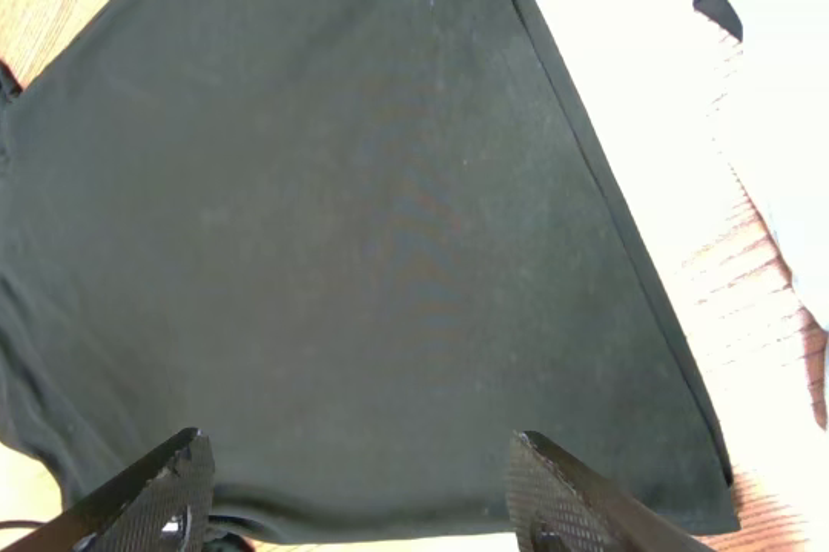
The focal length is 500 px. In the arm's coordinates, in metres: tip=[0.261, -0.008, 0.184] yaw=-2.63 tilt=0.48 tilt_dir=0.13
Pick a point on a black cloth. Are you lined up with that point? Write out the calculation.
Black cloth: at (306, 259)
Spot straight below the gripper: (520, 259)
Offset right in the image ≈ -0.136 m
Offset up in the image ≈ -0.015 m
Image right, in the arm's axes = (cos(yaw), sin(yaw)) = (cos(-2.63), sin(-2.63)) = (-0.872, -0.490)
Image up, in the arm's axes = (-sin(yaw), cos(yaw)) = (0.490, -0.872)
Move = offset right * image right + offset up * image up = -0.136 * (-0.872, -0.490) + (-0.015) * (0.490, -0.872) = (0.111, 0.080) m
Target = tip + move = (0.261, -0.008) + (0.111, 0.080) = (0.372, 0.072) m
Length of the move = sqrt(0.111^2 + 0.080^2) = 0.137 m
Lined up (within 0.02 m)? 0.137 >= 0.02, so no
